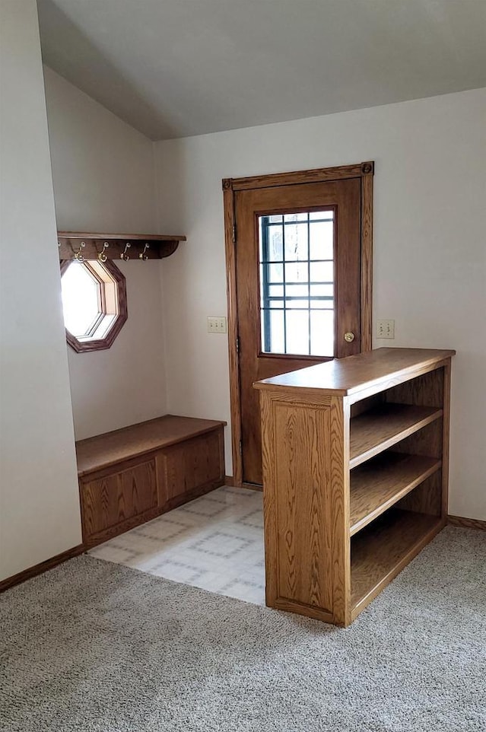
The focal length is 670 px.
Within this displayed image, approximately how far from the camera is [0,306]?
2851 millimetres

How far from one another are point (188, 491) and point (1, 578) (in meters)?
1.35

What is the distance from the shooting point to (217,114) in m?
3.82

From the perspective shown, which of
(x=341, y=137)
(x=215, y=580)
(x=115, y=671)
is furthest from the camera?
(x=341, y=137)

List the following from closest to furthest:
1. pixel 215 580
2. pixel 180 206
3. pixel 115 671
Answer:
1. pixel 115 671
2. pixel 215 580
3. pixel 180 206

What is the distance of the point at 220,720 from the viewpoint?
81.8 inches

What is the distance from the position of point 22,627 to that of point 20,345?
117cm

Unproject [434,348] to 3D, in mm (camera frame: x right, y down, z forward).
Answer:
(1000, -89, 3491)

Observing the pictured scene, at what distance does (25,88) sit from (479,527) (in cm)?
304

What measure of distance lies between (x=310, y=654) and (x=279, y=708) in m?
0.31

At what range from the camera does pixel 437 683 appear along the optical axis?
2227 millimetres

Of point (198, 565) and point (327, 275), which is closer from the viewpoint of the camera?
point (198, 565)

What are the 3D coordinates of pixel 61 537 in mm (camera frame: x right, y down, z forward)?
(-873, 824, 3212)

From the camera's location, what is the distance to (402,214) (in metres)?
3.49

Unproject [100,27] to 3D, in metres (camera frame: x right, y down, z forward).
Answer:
(-0.66, -1.56, 3.09)

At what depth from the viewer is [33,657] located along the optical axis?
96.6 inches

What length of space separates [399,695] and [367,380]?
3.60ft

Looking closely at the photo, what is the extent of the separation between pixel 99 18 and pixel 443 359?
227 cm

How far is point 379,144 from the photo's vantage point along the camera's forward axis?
3.51m

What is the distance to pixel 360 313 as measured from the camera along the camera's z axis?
3688 mm

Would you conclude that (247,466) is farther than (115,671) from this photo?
Yes

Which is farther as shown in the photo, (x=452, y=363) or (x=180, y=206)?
(x=180, y=206)

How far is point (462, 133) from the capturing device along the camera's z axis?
3286 millimetres
